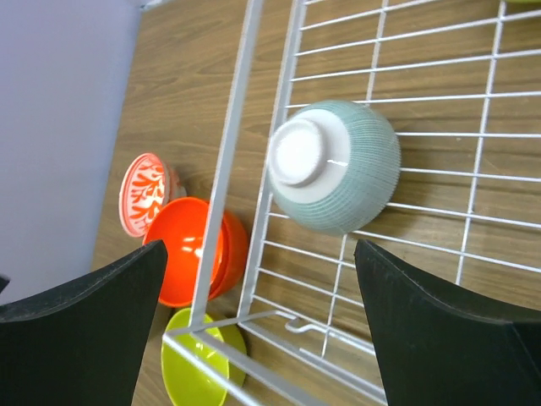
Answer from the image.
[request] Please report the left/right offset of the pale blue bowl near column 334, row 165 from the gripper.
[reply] 4.9 cm to the right
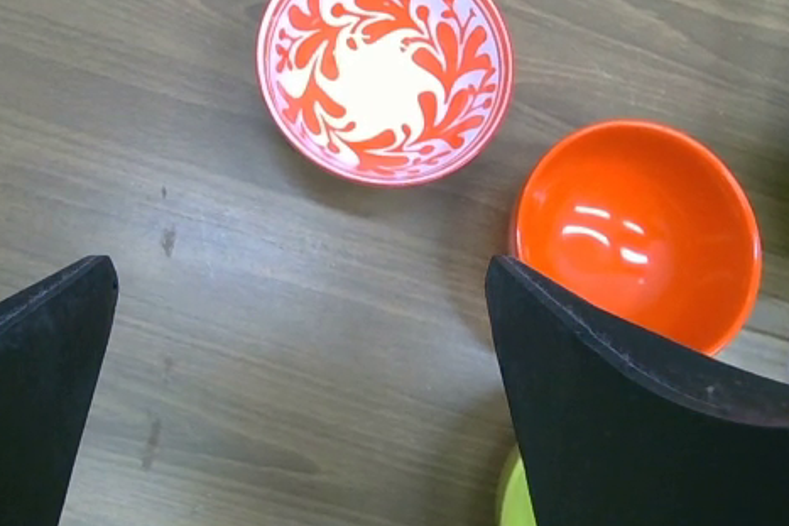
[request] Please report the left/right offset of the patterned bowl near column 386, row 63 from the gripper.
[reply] 3.6 cm to the right
